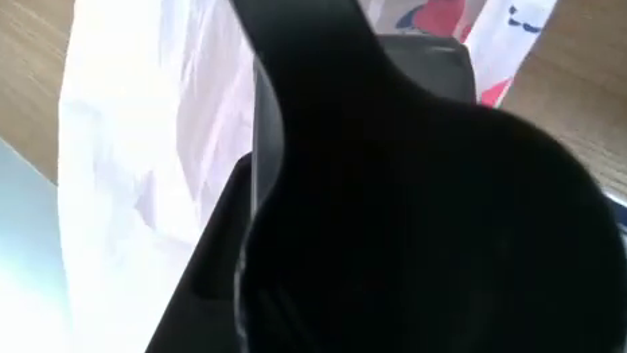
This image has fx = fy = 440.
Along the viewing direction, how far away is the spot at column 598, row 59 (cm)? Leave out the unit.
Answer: 25.8
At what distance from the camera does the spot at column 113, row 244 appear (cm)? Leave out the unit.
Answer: 22.4
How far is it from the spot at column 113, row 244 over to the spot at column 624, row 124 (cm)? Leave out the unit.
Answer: 28.3
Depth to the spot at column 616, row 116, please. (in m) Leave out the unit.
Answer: 0.249
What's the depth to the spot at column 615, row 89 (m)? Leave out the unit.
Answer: 0.251
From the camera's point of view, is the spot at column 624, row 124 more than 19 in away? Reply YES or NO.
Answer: NO.
